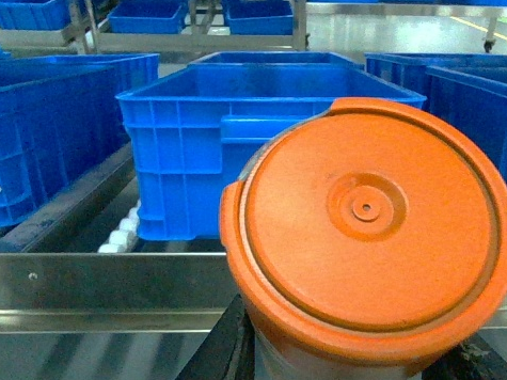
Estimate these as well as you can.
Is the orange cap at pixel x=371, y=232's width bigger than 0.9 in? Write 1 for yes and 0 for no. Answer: 1
